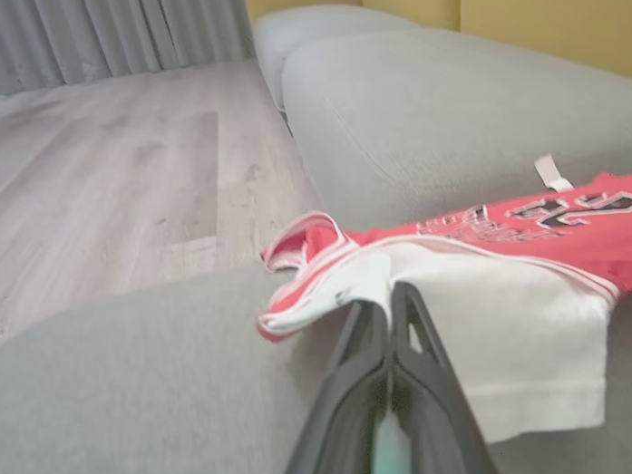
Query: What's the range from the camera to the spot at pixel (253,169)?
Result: Approx. 1512 mm.
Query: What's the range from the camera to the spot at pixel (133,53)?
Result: Approx. 3254 mm.
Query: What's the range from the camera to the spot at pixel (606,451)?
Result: Approx. 158 mm.
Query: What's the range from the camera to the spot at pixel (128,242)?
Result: Approx. 1198 mm.
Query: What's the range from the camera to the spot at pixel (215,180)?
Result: Approx. 1471 mm.
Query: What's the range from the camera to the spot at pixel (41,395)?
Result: Approx. 272 mm.
